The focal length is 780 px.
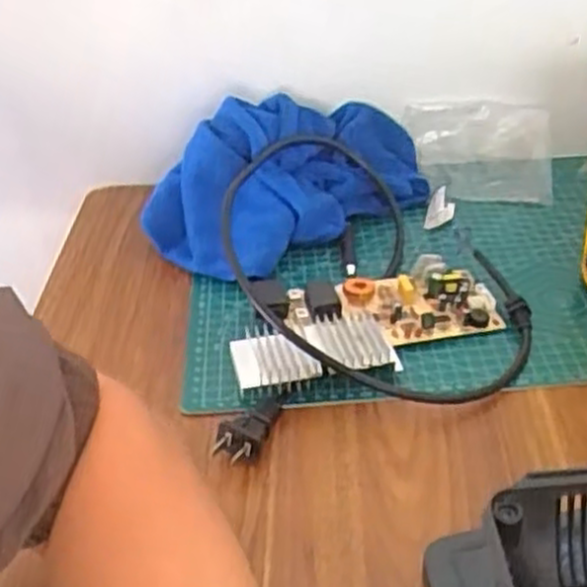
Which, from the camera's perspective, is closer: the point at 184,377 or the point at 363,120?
the point at 184,377

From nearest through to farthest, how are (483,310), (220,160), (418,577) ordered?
(418,577), (483,310), (220,160)

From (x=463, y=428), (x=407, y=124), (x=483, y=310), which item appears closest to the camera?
(x=463, y=428)

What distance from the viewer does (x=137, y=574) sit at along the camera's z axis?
27.7 centimetres

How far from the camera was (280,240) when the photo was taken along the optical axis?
601 millimetres

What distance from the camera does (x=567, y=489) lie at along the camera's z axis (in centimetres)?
33.8

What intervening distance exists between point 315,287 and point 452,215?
16.8 centimetres

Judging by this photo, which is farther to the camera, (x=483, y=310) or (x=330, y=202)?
(x=330, y=202)

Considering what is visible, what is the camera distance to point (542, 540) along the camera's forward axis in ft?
1.10

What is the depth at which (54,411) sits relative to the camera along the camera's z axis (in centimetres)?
30.7

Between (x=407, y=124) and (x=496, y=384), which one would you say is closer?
(x=496, y=384)

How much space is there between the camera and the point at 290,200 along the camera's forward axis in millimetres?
614

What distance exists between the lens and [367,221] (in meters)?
0.64

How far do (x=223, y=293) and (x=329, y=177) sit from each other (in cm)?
13.7

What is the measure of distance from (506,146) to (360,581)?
44.5 centimetres

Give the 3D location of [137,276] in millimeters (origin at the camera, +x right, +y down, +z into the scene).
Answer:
(-119, -13, 614)

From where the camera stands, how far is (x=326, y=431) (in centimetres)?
47.4

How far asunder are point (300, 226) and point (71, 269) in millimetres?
185

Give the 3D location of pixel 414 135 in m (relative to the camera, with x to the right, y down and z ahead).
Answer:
(0.110, -0.143, 0.709)

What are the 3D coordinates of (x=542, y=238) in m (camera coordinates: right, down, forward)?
(0.200, -0.044, 0.618)

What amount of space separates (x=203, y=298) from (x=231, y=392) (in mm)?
106

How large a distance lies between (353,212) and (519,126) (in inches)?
6.90

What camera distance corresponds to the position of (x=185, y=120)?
79.0cm
